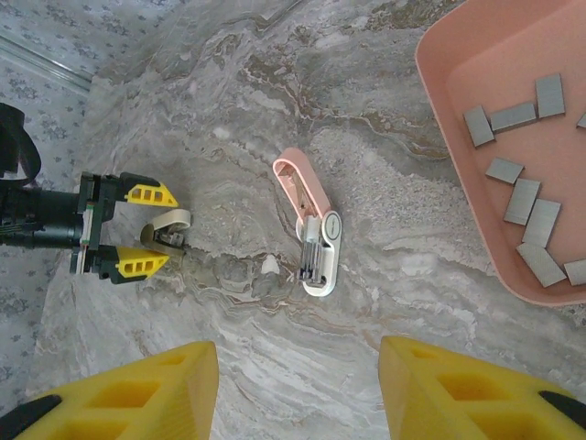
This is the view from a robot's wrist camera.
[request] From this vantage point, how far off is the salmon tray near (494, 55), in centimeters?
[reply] about 23.9 cm
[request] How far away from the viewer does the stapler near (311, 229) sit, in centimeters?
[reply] about 27.7 cm
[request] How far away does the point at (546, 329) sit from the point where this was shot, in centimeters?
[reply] about 19.2 cm
